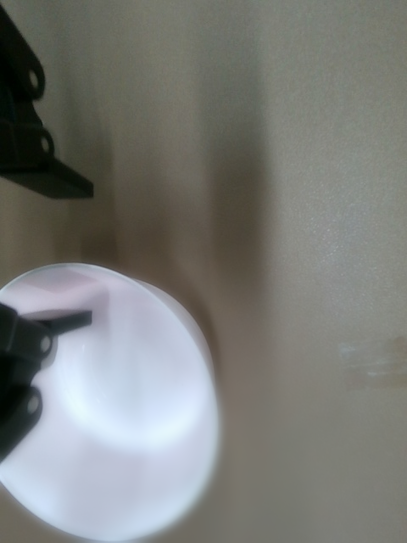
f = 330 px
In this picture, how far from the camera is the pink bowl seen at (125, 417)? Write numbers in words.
Seventeen centimetres.
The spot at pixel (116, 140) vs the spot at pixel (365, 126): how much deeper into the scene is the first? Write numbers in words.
Three centimetres.
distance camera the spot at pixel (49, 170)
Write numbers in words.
Twelve centimetres.
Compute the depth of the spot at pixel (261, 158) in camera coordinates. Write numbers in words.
Fifteen centimetres.
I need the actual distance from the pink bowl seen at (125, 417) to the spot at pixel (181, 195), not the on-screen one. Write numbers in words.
Twelve centimetres.
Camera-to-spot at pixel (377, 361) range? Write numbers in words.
Fourteen centimetres.
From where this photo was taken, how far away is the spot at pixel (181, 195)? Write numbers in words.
Sixteen centimetres.
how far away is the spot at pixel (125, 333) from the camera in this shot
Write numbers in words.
Seventeen centimetres.
